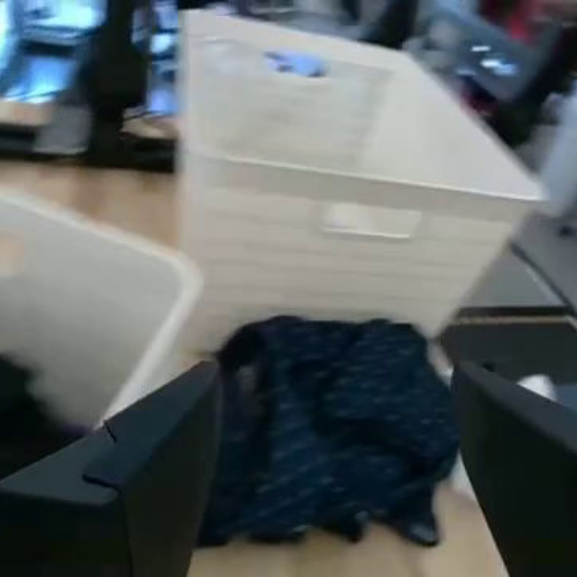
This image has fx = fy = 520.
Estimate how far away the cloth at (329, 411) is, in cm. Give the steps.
Physical size ≈ 16.9 cm
Edges: (329, 322), (329, 529)
Apparent size = 529 − 322 = 207 px
Distance from the camera = focal length × physical size / apparent size = 520 × 16.9 / 207 = 42.5 cm
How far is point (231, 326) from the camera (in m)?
0.51
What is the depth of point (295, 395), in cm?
40.4
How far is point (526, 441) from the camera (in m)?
0.07
